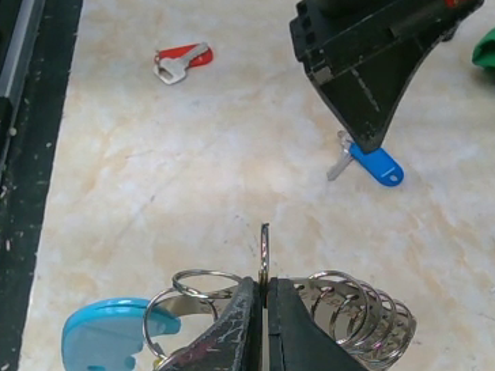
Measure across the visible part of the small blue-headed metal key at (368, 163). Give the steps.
Real size ≈ 4.7 cm
Edges: (341, 156), (402, 173)
Size in pixels = √((402 - 341)² + (173 - 156)²) = 63 px
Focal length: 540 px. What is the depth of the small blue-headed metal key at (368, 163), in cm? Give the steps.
Depth = focal length · real size / size in pixels = 540 · 4.7 / 63 = 40.3 cm
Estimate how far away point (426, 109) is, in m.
0.437
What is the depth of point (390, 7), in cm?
26.1
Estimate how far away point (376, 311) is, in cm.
18.0
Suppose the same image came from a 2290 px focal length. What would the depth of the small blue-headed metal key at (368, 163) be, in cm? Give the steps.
Depth = focal length · real size / size in pixels = 2290 · 4.7 / 63 = 170.8 cm
